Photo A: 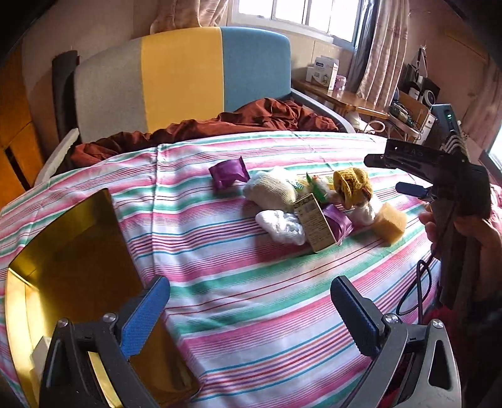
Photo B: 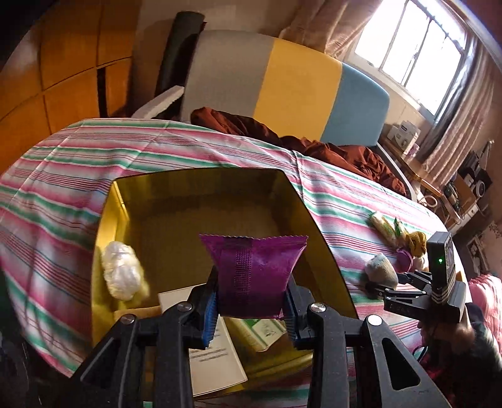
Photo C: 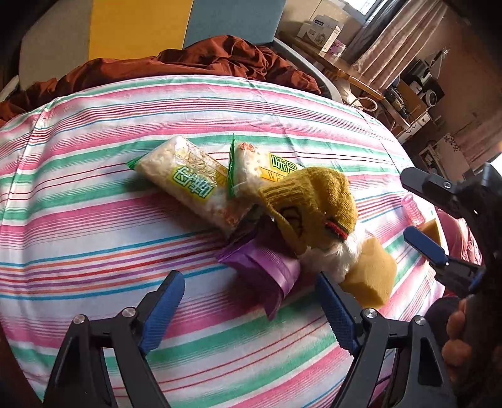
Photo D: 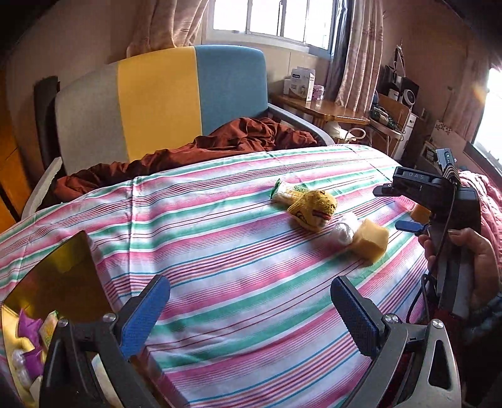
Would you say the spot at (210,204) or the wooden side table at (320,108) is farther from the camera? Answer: The wooden side table at (320,108).
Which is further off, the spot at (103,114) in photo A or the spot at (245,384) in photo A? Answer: The spot at (103,114) in photo A.
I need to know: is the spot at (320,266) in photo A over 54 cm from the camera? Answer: No.
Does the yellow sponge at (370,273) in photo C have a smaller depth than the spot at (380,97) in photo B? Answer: Yes.
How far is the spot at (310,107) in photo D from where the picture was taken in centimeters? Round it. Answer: 94 cm.
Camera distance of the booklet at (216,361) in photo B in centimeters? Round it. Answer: 12 cm.
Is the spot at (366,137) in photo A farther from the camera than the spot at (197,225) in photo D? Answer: Yes.
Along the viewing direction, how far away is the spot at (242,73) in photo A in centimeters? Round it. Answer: 73 cm.
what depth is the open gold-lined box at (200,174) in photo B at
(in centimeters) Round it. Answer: 28 cm.
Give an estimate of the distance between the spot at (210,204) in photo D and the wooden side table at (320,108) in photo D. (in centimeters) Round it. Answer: 101 cm.
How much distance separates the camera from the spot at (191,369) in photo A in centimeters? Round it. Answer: 15 cm.
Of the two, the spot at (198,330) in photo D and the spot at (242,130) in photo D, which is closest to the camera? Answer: The spot at (198,330) in photo D.
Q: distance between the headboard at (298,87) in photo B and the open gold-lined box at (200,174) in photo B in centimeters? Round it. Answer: 82 cm.
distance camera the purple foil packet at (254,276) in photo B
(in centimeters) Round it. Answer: 9 cm.
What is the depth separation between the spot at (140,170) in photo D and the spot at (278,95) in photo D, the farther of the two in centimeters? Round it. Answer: 72 cm.
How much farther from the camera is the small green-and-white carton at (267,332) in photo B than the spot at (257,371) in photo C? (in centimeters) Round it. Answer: 5 cm.
